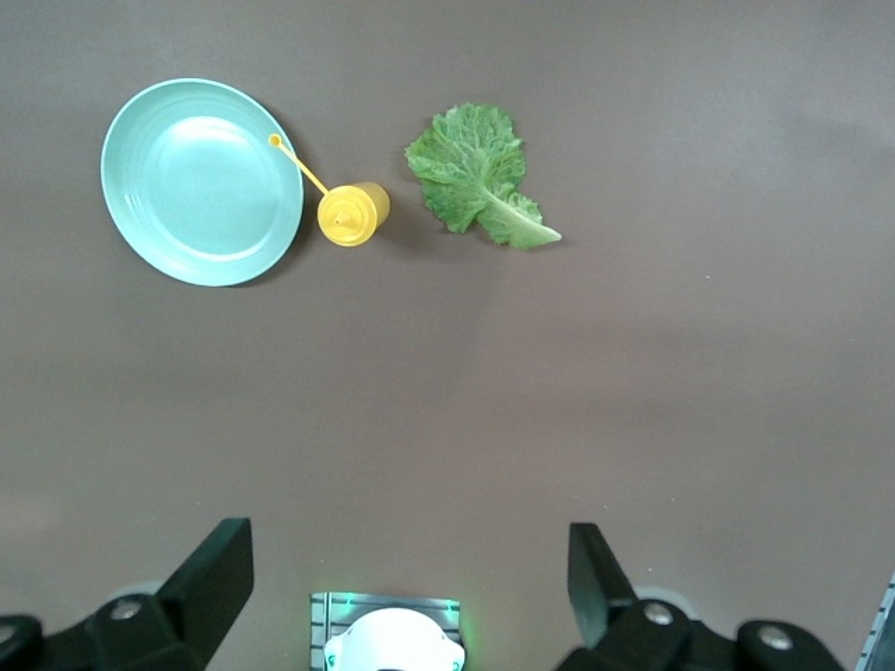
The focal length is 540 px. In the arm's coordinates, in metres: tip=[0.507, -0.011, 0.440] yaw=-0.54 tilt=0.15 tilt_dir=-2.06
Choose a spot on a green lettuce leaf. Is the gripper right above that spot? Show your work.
Green lettuce leaf: pixel (467, 160)
Going straight down, the gripper lands at: (433, 287)
Error right in the image: about 0.038 m
Error up in the image: about 0.131 m
Image right, in the arm's axes = (cos(yaw), sin(yaw)) = (cos(-0.54), sin(-0.54)) = (0.858, -0.514)
Image up, in the arm's axes = (-sin(yaw), cos(yaw)) = (0.514, 0.858)
Move = error right * image right + error up * image up = 0.038 * (0.858, -0.514) + 0.131 * (0.514, 0.858) = (0.100, 0.093) m
Goal = tip + move = (0.507, -0.011) + (0.100, 0.093) = (0.607, 0.082) m
Distance to move = sqrt(0.100^2 + 0.093^2) = 0.137 m
Lined up (within 0.02 m)? 0.137 >= 0.02, so no
